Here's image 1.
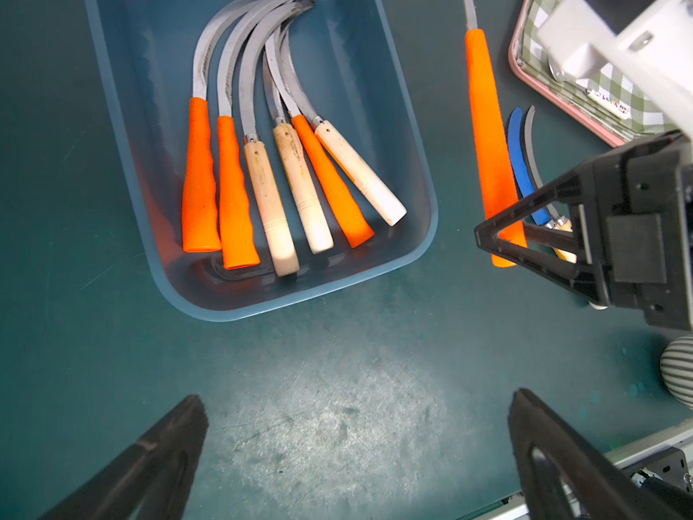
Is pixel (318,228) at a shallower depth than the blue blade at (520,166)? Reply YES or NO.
YES
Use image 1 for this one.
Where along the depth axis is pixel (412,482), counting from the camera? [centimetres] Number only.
32.3
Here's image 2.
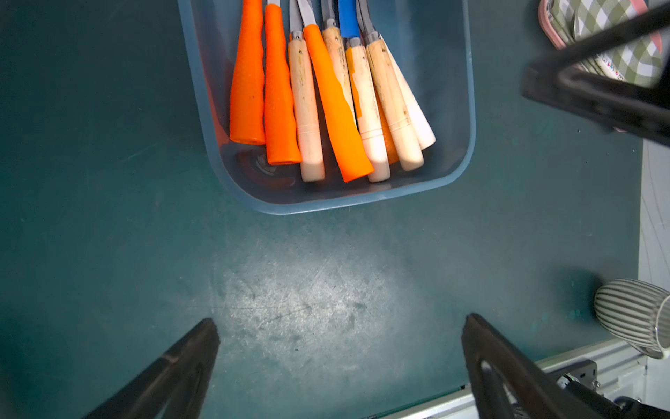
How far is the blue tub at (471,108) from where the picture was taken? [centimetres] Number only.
23.4
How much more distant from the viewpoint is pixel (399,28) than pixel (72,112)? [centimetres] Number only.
9.1
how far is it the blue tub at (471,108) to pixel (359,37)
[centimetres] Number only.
13.3
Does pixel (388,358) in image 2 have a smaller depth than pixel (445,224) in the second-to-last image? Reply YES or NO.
YES
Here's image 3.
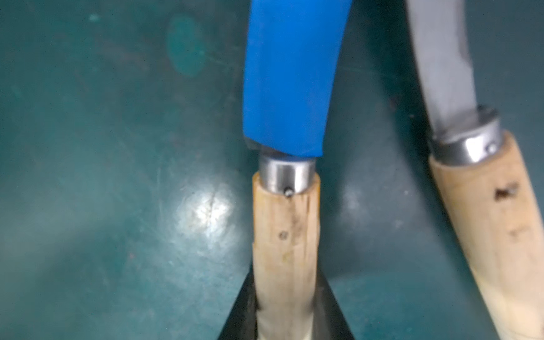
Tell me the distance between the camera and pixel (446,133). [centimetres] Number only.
5.9
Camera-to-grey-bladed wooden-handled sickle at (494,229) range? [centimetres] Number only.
6.2
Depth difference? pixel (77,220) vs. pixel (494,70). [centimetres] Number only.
2.4
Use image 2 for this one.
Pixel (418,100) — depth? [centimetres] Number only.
28.7
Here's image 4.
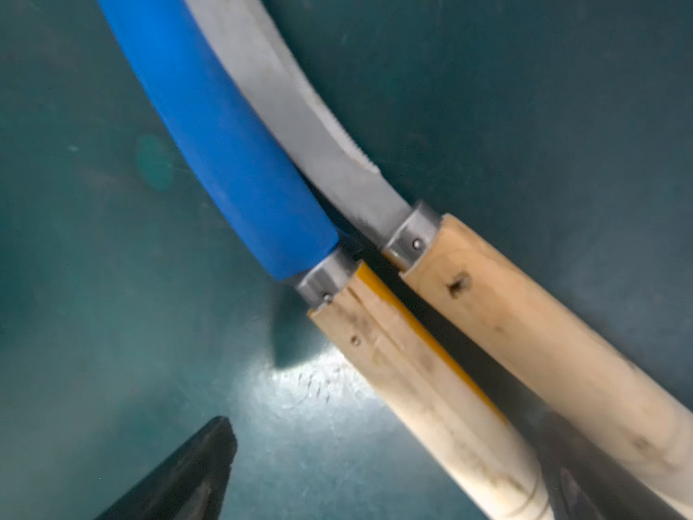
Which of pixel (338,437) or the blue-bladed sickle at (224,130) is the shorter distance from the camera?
blue-bladed sickle at (224,130)
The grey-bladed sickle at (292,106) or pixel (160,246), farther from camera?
pixel (160,246)
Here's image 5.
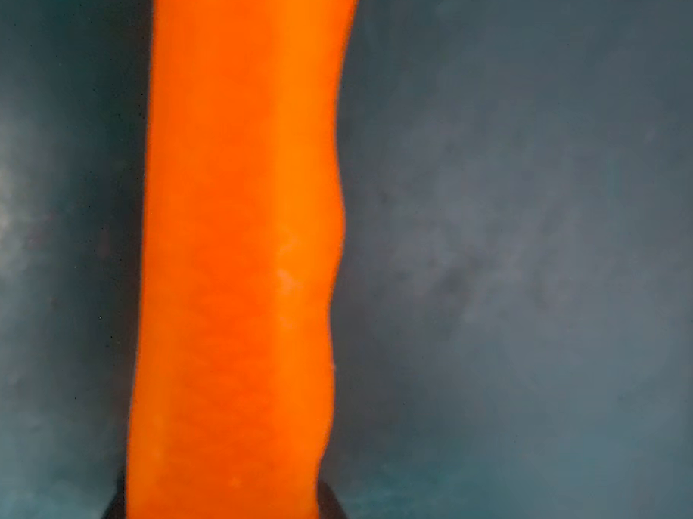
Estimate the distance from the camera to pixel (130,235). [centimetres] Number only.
6.2
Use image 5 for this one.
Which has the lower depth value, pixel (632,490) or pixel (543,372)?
pixel (543,372)
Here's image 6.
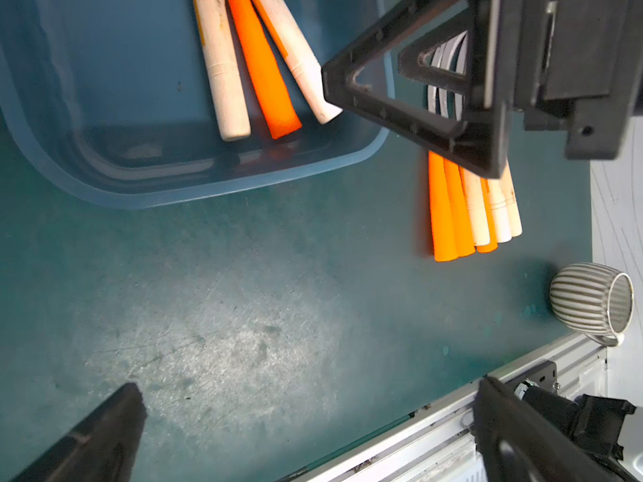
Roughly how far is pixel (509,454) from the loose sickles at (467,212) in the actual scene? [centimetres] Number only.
34.7
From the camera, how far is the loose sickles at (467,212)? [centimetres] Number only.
39.5
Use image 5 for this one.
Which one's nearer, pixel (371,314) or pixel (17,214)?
pixel (17,214)
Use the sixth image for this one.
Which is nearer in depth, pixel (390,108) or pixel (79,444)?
pixel (79,444)
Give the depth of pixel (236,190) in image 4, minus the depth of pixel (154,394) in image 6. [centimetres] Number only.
-16.3
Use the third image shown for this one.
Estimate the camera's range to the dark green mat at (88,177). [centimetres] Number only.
7.9
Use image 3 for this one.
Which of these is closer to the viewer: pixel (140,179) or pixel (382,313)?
pixel (140,179)
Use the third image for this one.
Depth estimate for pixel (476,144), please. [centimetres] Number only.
5.6
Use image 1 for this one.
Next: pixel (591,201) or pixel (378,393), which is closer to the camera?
pixel (591,201)
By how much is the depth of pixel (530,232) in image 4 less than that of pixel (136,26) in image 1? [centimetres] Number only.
19.8
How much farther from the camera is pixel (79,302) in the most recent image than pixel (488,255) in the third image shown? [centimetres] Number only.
14.4
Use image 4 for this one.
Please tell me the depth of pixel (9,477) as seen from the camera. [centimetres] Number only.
15.1
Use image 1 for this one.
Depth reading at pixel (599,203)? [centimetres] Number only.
12.6
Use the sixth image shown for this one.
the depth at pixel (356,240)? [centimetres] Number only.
33.6
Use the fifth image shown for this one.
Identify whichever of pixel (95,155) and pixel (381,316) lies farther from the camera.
pixel (381,316)
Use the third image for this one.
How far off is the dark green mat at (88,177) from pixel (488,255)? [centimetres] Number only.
13.9
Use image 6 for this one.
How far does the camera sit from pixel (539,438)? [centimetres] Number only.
7.6
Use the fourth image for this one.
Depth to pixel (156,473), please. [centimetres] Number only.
7.9
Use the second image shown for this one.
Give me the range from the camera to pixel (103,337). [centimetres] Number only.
20.4
